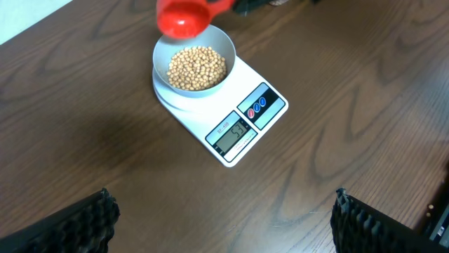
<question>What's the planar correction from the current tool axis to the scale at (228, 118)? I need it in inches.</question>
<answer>right 0.1in, down 3.1in</answer>
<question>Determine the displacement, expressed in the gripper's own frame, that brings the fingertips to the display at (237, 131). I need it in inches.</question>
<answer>right 0.7in, down 3.7in, forward 10.0in</answer>
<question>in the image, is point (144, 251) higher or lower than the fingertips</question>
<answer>lower</answer>
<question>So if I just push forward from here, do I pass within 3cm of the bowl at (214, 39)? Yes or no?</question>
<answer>no</answer>
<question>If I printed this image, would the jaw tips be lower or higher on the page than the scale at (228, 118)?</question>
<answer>lower</answer>
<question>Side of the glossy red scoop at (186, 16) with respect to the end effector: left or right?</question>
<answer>left</answer>
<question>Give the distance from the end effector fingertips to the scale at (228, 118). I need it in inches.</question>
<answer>~10.8in</answer>
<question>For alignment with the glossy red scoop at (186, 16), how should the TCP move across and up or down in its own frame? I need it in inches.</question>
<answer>left 1.9in, up 2.8in</answer>
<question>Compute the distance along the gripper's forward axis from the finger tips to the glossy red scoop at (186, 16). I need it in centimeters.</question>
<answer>~23.1cm</answer>
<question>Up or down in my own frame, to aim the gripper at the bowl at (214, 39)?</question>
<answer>up</answer>
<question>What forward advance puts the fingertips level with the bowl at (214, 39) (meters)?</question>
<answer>~0.312m</answer>
